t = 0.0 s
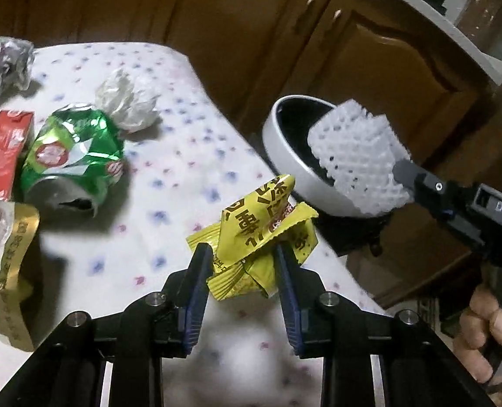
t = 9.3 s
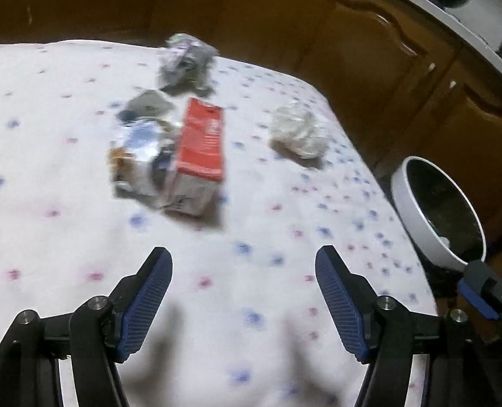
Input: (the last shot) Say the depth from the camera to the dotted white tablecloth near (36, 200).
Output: The dotted white tablecloth near (36, 200) sits about 15.2 cm away.
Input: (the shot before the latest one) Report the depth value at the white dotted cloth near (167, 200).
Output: It's 20.0 cm away.
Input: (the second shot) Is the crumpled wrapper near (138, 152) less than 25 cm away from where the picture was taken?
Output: Yes.
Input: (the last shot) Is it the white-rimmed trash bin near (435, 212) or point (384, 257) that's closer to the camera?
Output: Pretty sure it's point (384, 257).
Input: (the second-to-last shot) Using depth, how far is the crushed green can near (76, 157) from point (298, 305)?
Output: Around 16.8 cm, point to point.
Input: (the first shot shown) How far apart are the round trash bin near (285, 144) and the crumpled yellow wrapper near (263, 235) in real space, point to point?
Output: Around 16.8 cm.
